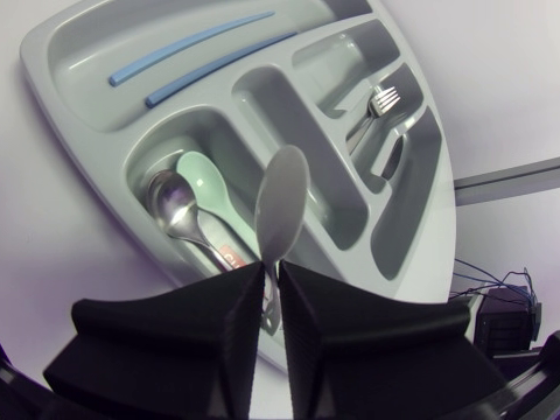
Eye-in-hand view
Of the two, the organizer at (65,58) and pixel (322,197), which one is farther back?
pixel (322,197)

